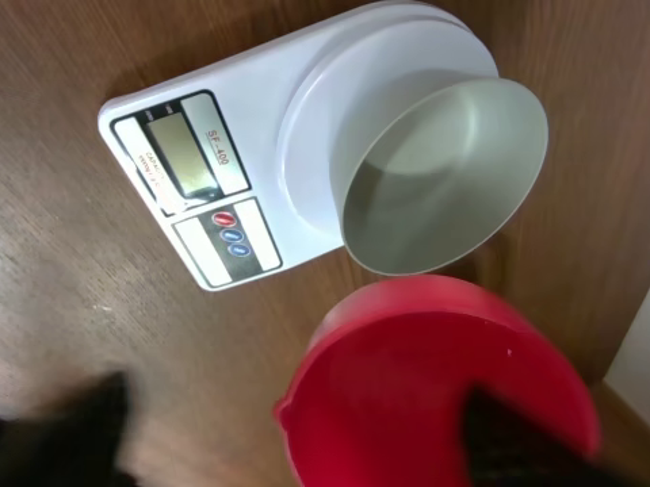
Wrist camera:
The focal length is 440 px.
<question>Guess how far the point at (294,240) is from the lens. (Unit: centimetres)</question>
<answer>30.5</answer>
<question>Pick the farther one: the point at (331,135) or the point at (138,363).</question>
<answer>point at (138,363)</answer>
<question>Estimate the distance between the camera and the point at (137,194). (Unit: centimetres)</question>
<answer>26.2</answer>
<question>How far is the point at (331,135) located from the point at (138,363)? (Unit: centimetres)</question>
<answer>25.7</answer>
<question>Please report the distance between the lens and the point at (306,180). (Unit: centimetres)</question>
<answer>25.6</answer>
